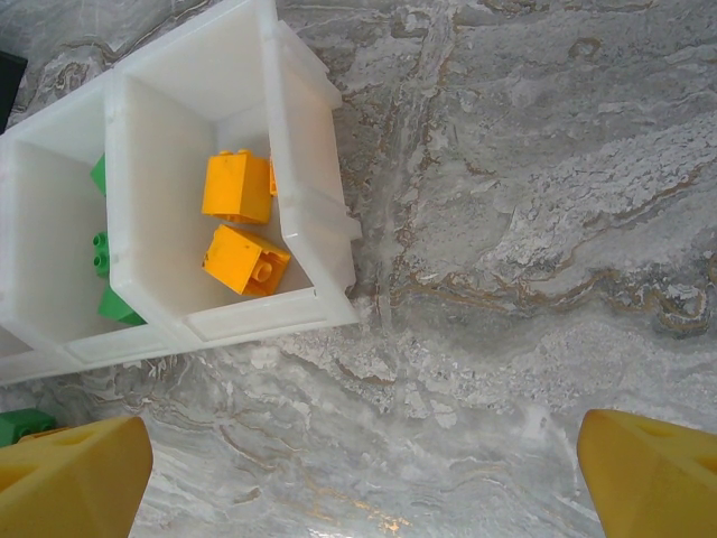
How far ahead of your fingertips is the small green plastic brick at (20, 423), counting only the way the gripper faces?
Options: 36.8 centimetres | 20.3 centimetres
20.3 centimetres

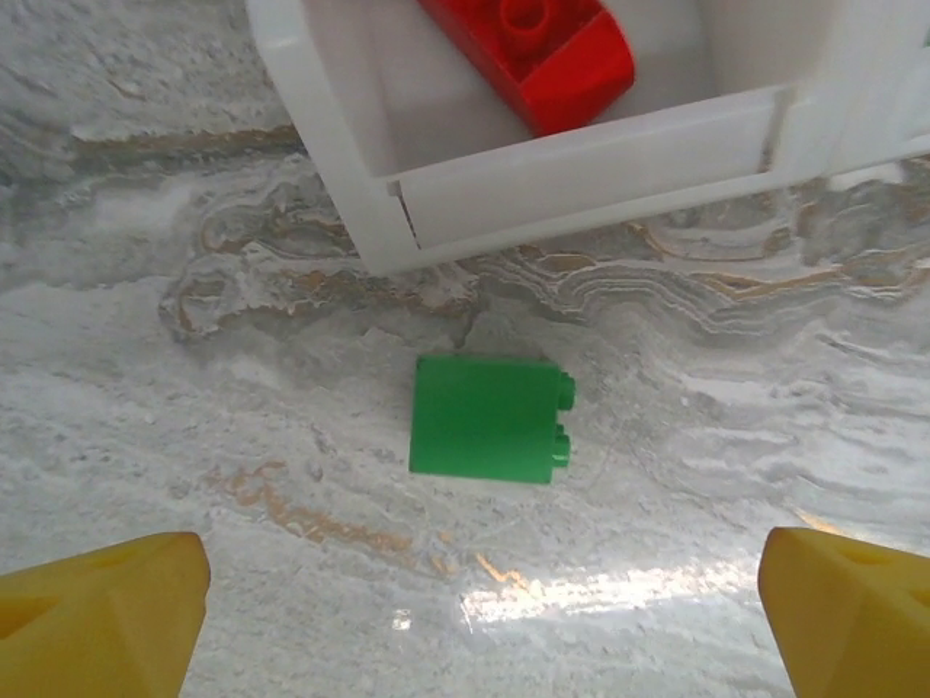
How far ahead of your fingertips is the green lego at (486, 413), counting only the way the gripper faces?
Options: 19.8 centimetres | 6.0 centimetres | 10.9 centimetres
6.0 centimetres

